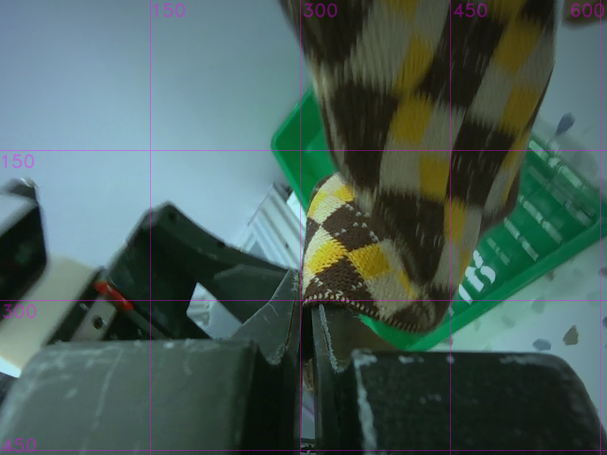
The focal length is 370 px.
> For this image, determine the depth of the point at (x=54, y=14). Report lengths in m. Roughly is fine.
approximately 0.36 m
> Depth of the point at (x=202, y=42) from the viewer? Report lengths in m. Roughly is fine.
approximately 0.43 m
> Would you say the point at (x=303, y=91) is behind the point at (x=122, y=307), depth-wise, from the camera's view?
yes
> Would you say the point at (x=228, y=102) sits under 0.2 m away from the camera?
no
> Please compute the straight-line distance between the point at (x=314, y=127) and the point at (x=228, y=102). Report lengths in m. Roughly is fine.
approximately 0.14 m
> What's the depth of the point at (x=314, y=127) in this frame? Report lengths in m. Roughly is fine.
approximately 0.57 m
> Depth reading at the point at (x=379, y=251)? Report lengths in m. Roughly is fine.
approximately 0.12 m
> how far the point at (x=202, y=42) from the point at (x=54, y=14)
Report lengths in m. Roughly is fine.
approximately 0.14 m
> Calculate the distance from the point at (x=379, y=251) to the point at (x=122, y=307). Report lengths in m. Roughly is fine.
approximately 0.13 m
